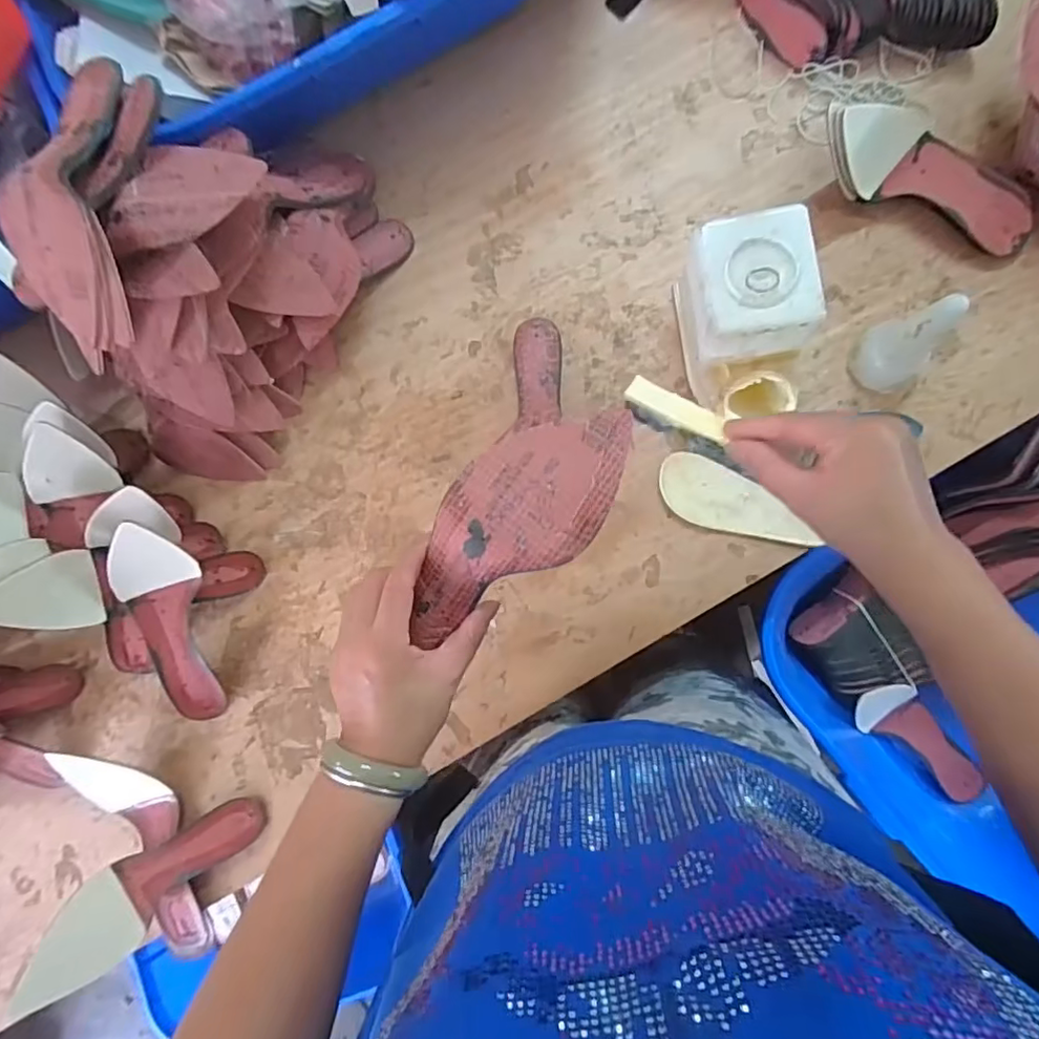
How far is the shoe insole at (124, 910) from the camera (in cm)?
65.6
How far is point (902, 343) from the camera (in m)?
0.538
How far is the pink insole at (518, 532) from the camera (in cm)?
38.9
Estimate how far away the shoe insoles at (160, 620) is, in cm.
64.5
